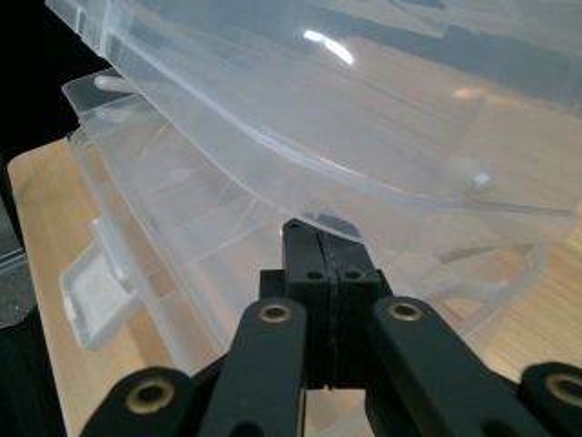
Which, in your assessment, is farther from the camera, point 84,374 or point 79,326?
point 84,374

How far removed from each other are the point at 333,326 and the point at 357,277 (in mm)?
11

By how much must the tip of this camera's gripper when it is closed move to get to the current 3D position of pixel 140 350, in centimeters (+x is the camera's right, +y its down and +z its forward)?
(-11.7, 9.1, 17.6)

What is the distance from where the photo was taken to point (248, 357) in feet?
0.192

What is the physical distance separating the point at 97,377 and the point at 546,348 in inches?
12.16

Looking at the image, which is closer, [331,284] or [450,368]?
[450,368]

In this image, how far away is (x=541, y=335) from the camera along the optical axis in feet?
0.894

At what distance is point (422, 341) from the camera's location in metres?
0.062

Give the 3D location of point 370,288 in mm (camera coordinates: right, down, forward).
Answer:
(16, 14, 79)

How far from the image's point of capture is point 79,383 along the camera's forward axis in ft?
0.897

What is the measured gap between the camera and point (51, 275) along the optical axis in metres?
0.351

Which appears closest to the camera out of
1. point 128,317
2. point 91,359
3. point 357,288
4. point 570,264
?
point 357,288

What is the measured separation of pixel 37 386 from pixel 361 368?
344mm

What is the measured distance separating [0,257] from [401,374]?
158.8cm

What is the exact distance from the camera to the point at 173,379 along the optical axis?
0.183ft

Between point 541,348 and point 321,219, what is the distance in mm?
247

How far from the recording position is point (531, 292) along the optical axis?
0.980 feet

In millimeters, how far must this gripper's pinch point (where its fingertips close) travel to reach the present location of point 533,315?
248

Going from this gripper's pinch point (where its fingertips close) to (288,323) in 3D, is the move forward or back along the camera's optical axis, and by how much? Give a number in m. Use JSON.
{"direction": "back", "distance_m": 0.045}

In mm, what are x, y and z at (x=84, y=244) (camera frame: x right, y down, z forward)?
(-199, 25, 376)

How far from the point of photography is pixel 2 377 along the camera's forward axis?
0.310 m

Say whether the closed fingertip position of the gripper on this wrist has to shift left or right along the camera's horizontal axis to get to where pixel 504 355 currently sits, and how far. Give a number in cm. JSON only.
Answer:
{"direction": "right", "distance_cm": 13.5}

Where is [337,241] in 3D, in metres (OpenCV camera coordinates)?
(0.011, 0.005, 0.096)

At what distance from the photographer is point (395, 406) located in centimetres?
6.5

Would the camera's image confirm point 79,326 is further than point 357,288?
Yes

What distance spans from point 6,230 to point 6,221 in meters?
0.052

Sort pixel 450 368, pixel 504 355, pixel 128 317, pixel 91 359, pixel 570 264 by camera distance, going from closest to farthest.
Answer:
1. pixel 450 368
2. pixel 128 317
3. pixel 504 355
4. pixel 91 359
5. pixel 570 264
